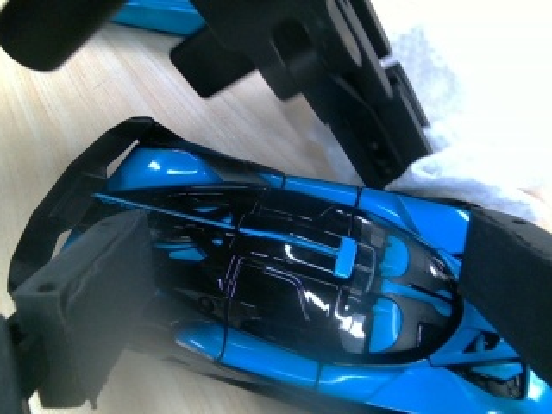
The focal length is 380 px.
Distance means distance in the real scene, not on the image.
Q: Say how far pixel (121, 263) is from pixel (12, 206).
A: 11.2 centimetres.
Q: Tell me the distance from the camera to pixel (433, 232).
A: 11.0 centimetres.
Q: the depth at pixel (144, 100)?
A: 18.4 centimetres.
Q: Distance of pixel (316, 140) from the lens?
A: 16.3 centimetres.
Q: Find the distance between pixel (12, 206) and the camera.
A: 15.2 centimetres.
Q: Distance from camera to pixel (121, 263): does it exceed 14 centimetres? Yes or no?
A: No.
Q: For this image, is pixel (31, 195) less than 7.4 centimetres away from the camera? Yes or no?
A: No.
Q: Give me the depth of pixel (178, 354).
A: 9.7 centimetres.
